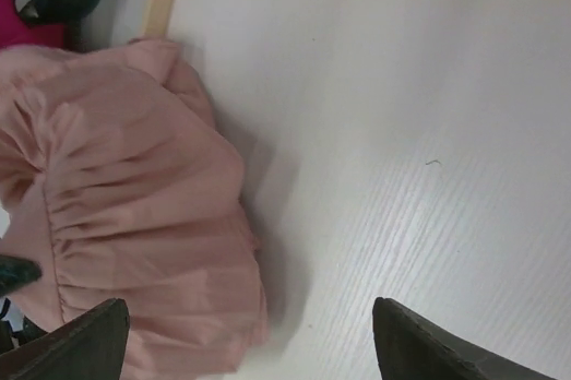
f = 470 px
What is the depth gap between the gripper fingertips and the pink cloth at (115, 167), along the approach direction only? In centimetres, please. Roughly 17.7 centimetres.
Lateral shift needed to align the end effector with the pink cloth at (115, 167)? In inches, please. 3.8 inches left.
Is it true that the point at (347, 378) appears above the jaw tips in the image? No.
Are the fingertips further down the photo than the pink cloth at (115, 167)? Yes.
